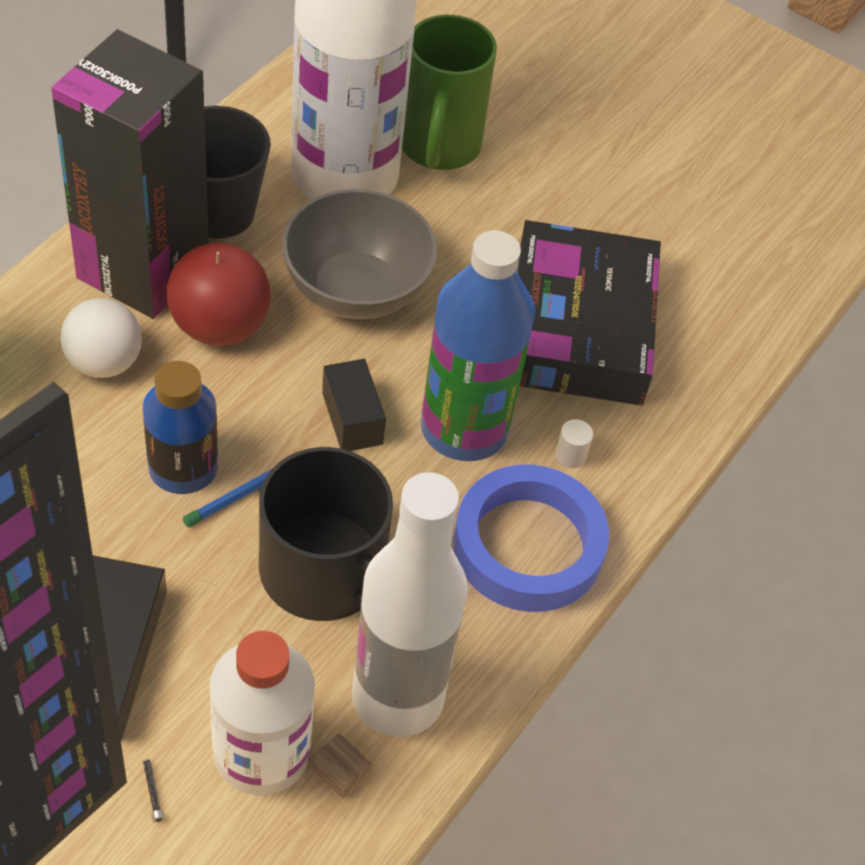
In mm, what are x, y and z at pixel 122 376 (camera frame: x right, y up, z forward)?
(-224, 40, 1173)

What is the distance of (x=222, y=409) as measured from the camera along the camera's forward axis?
116.4 centimetres

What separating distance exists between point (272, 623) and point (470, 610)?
0.132 metres

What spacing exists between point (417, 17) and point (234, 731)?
2.437ft

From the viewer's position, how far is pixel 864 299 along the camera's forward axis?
2.364 m

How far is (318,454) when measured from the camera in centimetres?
105.7

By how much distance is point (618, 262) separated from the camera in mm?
1231

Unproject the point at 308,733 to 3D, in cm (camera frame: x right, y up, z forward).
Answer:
(-7.4, -18.0, 96.9)

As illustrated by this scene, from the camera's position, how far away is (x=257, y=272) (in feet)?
3.822

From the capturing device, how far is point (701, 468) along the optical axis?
117.2cm

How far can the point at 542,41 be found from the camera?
1429 millimetres

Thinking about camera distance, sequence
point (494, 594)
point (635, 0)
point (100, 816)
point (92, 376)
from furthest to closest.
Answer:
1. point (635, 0)
2. point (92, 376)
3. point (494, 594)
4. point (100, 816)

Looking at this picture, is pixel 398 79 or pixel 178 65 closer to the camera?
pixel 178 65

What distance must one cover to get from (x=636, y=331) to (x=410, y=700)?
35.4cm

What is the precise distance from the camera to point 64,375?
3.834 ft

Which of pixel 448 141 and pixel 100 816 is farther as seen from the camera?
pixel 448 141

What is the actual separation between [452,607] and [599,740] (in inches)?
41.17
